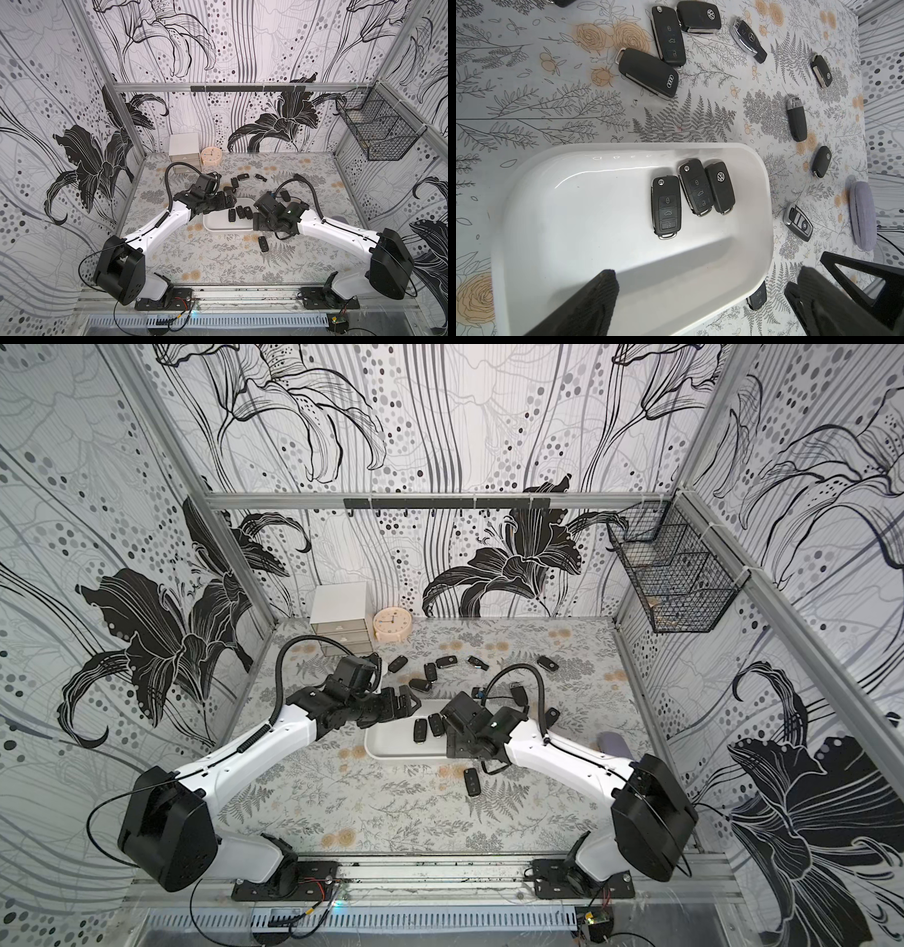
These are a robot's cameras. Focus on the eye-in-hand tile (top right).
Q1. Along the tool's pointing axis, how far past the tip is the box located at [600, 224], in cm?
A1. 9.0 centimeters.

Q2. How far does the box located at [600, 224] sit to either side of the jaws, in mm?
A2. 108 millimeters left.

